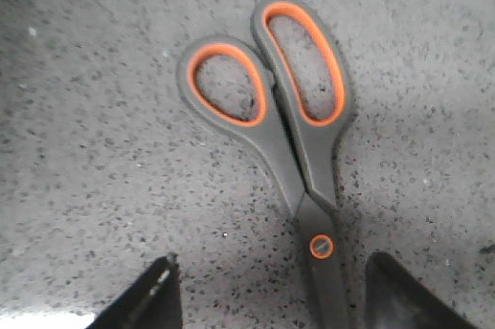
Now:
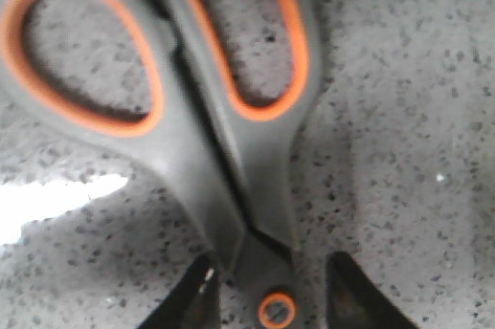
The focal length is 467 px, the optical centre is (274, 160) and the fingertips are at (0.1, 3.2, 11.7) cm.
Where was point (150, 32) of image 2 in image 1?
[262, 73]
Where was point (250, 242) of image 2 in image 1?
[307, 199]
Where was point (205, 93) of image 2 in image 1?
[287, 111]
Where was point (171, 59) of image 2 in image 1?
[271, 90]
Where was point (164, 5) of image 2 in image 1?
[269, 64]
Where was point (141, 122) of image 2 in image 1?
[250, 121]
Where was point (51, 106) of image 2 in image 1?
[206, 108]
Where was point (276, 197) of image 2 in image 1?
[323, 173]
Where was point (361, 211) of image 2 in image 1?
[375, 196]
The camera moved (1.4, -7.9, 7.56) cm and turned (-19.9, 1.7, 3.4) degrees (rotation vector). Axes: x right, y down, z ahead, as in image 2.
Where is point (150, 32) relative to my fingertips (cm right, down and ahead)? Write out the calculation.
Match in image 1: (262, 73)
Lens distortion: small
Without the rotation = (262, 73) rotated by (19.9, -1.7, -3.4) degrees = (234, -113)
Parallax in y = -113 - 32 = -145 px
Pixels from centre = -113 - 160 = -273 px
Depth = (focal length * move down - pixels from centre * move ahead) / parallax = (467 * (-7.9) - (-273) * 7.56) / (-145) = (-3689.3 - (-2063.88)) / (-145) = -1625.42 / (-145) = 11.2 cm
Right of the camera = (x - centre x) * depth / focal length = (150 - 274) * 11.2 / 467 = -3.0 cm
Down from the camera = (y - centre y) * depth / focal length = (32 - 160) * 11.2 / 467 = -3.1 cm
From the fingertips = (right, down, depth) - fingertips = (-3.0, -3.1, 11.2) - (0.1, 3.2, 11.7) = (-3.1, -6.3, -0.5) cm
Between the fingers? no
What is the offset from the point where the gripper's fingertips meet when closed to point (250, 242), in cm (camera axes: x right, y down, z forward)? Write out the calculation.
Match in image 1: (307, 199)
Lens distortion: small
Without the rotation = (307, 199) rotated by (19.9, -1.7, -3.4) degrees = (291, 32)
Parallax in y = 32 - 242 = -210 px
Pixels from centre = 32 - 160 = -128 px
Depth = (focal length * move down - pixels from centre * move ahead) / parallax = (467 * (-7.9) - (-128) * 7.56) / (-210) = (-3689.3 - (-967.68)) / (-210) = -2721.62 / (-210) = 13.0 cm
Right of the camera = (x - centre x) * depth / focal length = (250 - 274) * 13.0 / 467 = -0.7 cm
Down from the camera = (y - centre y) * depth / focal length = (242 - 160) * 13.0 / 467 = 2.3 cm
From the fingertips = (right, down, depth) - fingertips = (-0.7, 2.3, 13.0) - (0.1, 3.2, 11.7) = (-0.8, -0.9, 1.3) cm
Between the fingers? no
